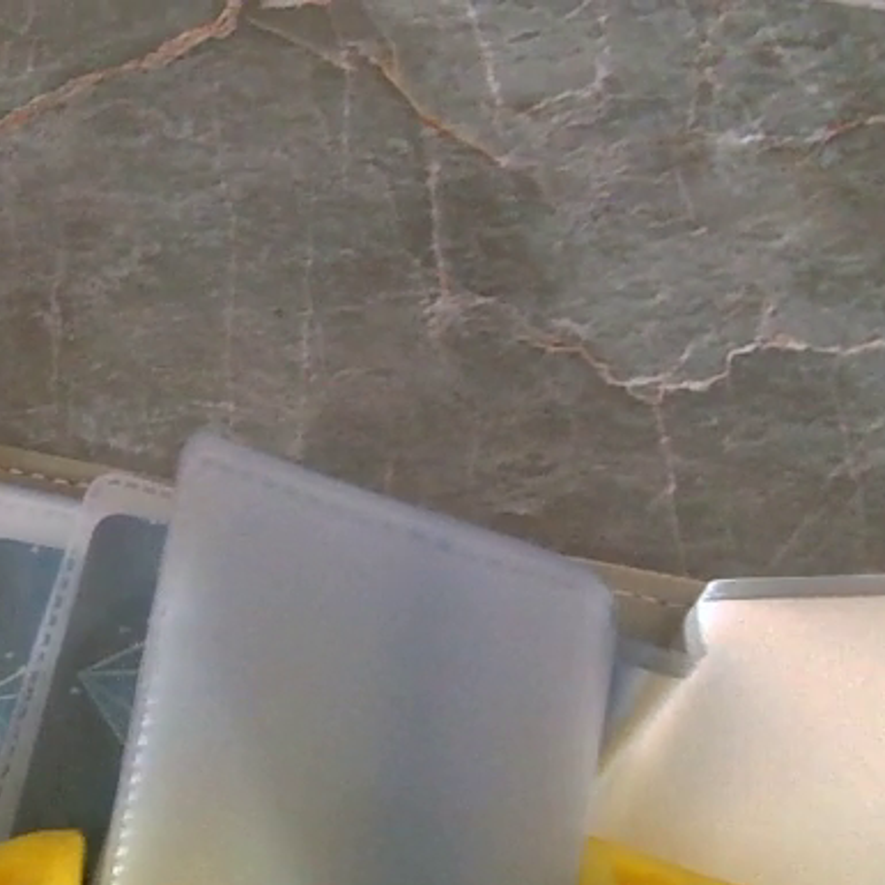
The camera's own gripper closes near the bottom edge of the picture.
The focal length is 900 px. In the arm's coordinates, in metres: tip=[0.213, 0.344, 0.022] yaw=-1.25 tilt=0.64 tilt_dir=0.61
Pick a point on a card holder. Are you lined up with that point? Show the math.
Card holder: at (341, 860)
Going straight down, the gripper lands at: (316, 882)
Error right in the picture ≈ 0.003 m
Error up in the picture ≈ 0.002 m
Picture right, in the arm's axes = (cos(yaw), sin(yaw)) = (cos(-1.25), sin(-1.25)) = (0.315, -0.949)
Picture up, in the arm's axes = (-sin(yaw), cos(yaw)) = (0.949, 0.315)
Move = error right × picture right + error up × picture up = 0.003 × (0.315, -0.949) + 0.002 × (0.949, 0.315) = (0.003, -0.002) m
New position = tip + move = (0.213, 0.344) + (0.003, -0.002) = (0.216, 0.342) m
Distance to move = √(0.003² + (-0.002)²) = 0.004 m
Lined up (within 0.02 m)? 0.004 < 0.02, so yes
